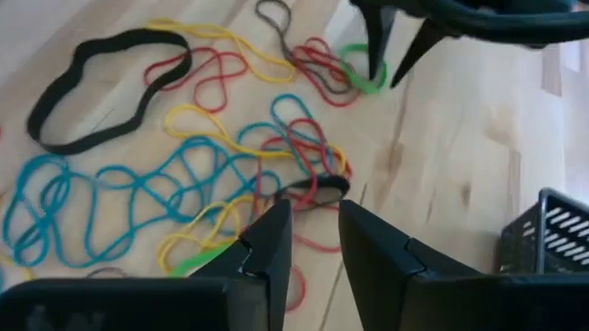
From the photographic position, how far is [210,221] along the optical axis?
21.4cm

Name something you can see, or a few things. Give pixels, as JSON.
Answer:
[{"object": "dark band", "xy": [313, 190]}, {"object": "green band", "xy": [362, 79]}]

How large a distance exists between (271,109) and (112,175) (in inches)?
5.20

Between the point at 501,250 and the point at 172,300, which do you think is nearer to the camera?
the point at 172,300

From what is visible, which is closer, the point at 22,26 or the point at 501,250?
the point at 501,250

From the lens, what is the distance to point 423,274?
6.0cm

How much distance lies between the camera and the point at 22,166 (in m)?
0.211

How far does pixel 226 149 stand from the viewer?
0.790 feet

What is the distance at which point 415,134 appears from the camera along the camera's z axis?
27.7 cm

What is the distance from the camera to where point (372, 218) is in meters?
0.089

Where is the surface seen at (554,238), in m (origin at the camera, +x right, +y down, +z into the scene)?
(0.195, 0.055, 0.229)

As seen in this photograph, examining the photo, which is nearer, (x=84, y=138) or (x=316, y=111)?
(x=84, y=138)

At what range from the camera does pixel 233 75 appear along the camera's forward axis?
27.4 centimetres

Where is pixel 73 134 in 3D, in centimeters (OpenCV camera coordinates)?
(-16.6, -2.3, 22.7)

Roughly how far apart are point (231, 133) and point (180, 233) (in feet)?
0.287

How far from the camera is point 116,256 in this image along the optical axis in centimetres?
19.6

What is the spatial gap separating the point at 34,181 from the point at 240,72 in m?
0.175

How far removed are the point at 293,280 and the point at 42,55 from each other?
0.273m
